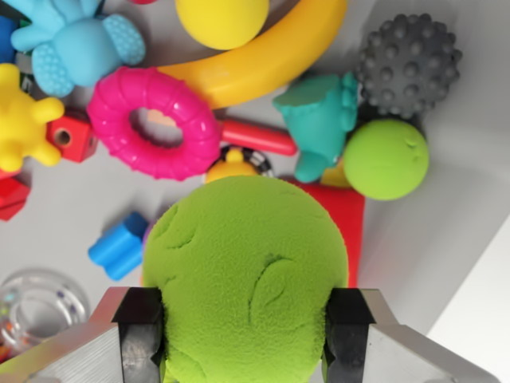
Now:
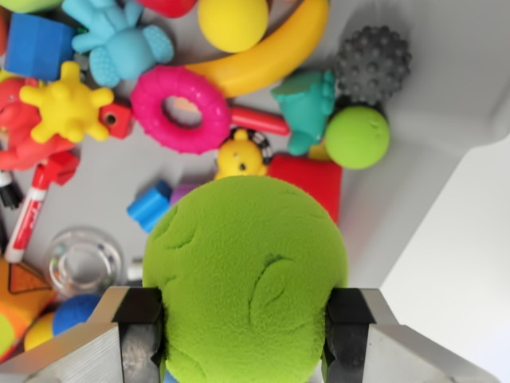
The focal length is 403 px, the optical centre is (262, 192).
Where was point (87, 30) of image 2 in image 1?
[30, 22]
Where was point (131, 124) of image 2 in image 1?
[91, 144]
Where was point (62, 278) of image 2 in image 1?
[15, 332]
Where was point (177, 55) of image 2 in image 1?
[150, 54]
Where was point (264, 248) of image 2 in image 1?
moved
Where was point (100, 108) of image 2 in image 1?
[48, 124]
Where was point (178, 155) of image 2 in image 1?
[154, 182]
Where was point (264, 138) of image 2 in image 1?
[265, 159]
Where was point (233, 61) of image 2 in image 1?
[223, 61]
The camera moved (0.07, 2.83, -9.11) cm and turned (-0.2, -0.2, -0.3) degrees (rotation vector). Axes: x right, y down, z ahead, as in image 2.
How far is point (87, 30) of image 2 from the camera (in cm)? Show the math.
In image 1: (30, 22)
Lens distortion: small
Without the rotation = (30, 22) rotated by (0.2, 0.2, 0.3) degrees = (32, 19)
Parallax in x = 32 - 87 = -55 px
Pixels from centre = 32 - 262 = -230 px
Depth = (focal length × move right - pixels from centre × move ahead) / parallax = (403 × 0.07 - (-230) × (-9.11)) / (-55) = (28.21 - 2095.3) / (-55) = -2067.09 / (-55) = 37.6 cm
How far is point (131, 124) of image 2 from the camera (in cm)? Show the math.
In image 1: (91, 144)
Lens distortion: small
Without the rotation = (91, 144) rotated by (0.2, 0.2, 0.3) degrees = (93, 142)
Parallax in x = 93 - 131 = -38 px
Pixels from centre = 93 - 262 = -169 px
Depth = (focal length × move right - pixels from centre × move ahead) / parallax = (403 × 0.07 - (-169) × (-9.11)) / (-38) = (28.21 - 1539.59) / (-38) = -1511.38 / (-38) = 39.8 cm
